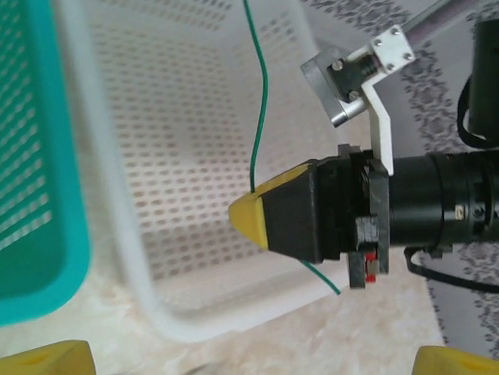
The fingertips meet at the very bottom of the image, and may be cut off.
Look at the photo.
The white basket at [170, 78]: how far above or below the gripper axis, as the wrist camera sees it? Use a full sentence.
To bring the jaws onto the white basket at [170, 78] vertically in the wrist view, the gripper should travel 35 millimetres up.

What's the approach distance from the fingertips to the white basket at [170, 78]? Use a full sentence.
In the gripper's forward direction, the gap from the tips to the white basket at [170, 78] measures 357 millimetres.

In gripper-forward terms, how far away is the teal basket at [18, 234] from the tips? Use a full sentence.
Only counting the approach direction, the teal basket at [18, 234] is forward of the fingertip plane by 135 millimetres.

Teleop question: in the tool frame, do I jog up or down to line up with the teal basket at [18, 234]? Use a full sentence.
In the gripper's own frame, the vertical direction toward the teal basket at [18, 234] is down.

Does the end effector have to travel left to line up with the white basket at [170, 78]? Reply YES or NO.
YES

